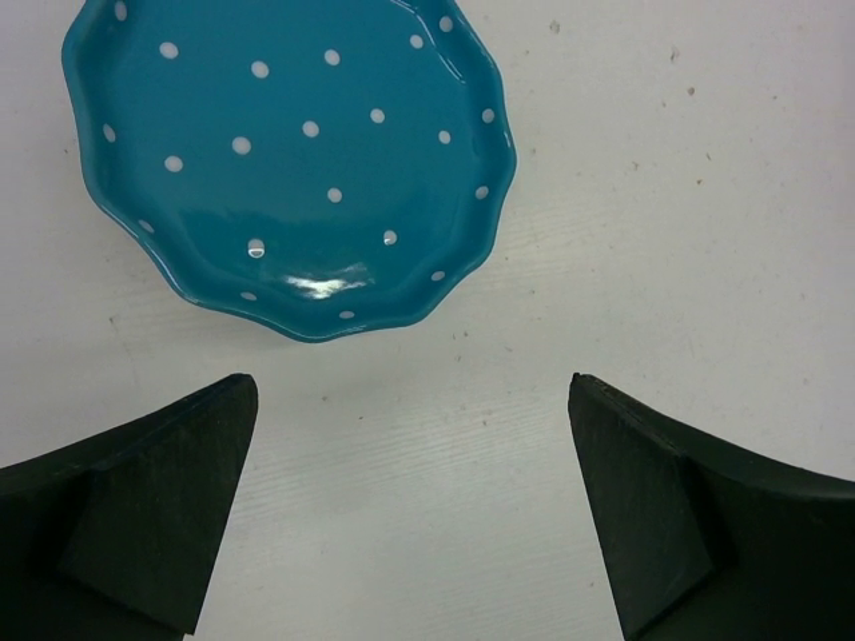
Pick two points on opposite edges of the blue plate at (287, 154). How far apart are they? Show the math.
Actual span: about 18.9 cm
Edge pixels: (83, 171), (513, 171)
Span in the image = 513 - 83 = 430 px
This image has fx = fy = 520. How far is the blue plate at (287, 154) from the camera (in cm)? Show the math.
Depth = focal length * actual span / span in the image = 520 * 18.9 / 430 = 22.9 cm
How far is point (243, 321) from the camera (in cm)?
29.6
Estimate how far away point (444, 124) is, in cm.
26.5
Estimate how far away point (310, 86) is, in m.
0.238
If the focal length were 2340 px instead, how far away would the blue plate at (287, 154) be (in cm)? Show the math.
Depth = focal length * actual span / span in the image = 2340 * 18.9 / 430 = 102.9 cm
